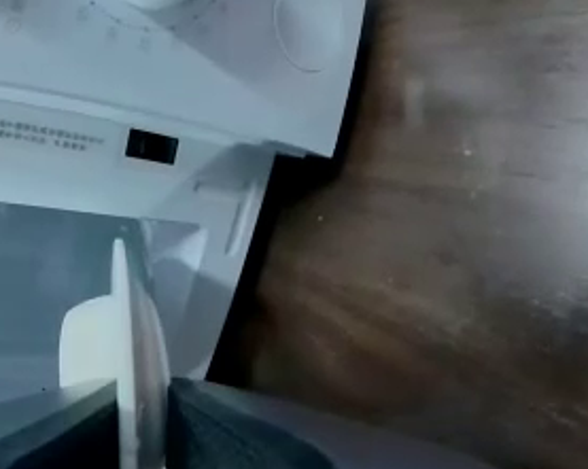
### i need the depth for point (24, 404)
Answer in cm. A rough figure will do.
6 centimetres.

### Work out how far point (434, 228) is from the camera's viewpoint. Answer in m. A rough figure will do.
0.13 metres.

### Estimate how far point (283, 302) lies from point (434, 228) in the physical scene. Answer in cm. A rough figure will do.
9 centimetres.

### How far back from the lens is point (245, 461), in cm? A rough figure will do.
7 centimetres.

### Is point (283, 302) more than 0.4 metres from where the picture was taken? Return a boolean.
False

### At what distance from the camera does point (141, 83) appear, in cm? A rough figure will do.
8 centimetres.

